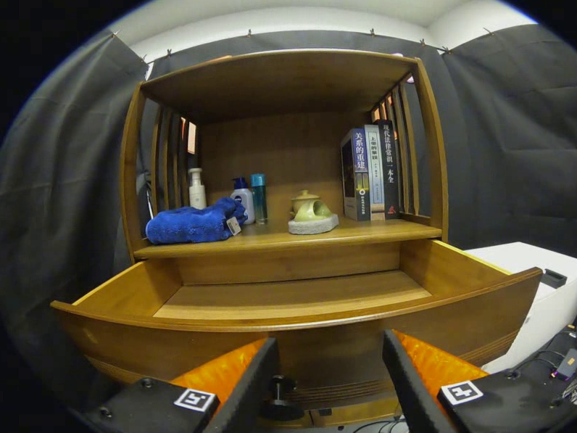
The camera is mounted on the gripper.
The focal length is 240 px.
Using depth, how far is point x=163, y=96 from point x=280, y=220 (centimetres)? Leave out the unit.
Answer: 49.8
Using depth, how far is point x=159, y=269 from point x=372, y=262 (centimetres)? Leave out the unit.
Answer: 43.2
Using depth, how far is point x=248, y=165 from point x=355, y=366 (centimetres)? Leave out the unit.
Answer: 67.6
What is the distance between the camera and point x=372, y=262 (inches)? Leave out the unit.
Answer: 17.7
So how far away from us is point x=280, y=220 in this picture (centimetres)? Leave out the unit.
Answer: 64.9
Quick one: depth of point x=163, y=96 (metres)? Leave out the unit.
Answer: 0.427
